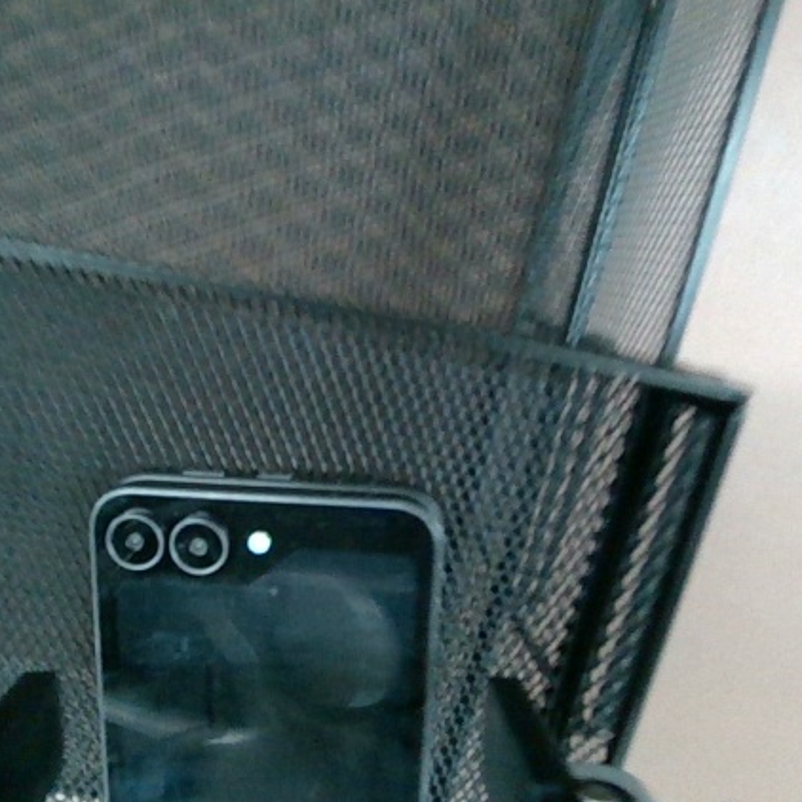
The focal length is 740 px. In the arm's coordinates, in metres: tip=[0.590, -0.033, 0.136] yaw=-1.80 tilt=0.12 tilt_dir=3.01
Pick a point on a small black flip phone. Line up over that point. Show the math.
Small black flip phone: pixel (267, 662)
Going straight down, the gripper lands at: (279, 696)
Offset right in the image ≈ -0.002 m
Offset up in the image ≈ 0.010 m
Image right, in the arm's axes = (cos(yaw), sin(yaw)) = (cos(-1.80), sin(-1.80)) = (-0.227, -0.974)
Image up, in the arm's axes = (-sin(yaw), cos(yaw)) = (0.974, -0.227)
Move = offset right × image right + offset up × image up = -0.002 × (-0.227, -0.974) + 0.010 × (0.974, -0.227) = (0.010, 0.000) m
Goal = tip + move = (0.590, -0.033) + (0.010, 0.000) = (0.600, -0.033) m
Distance to move = √(0.010² + 0.000²) = 0.010 m
Already lined up (within 0.02 m)? 0.010 < 0.02, so yes
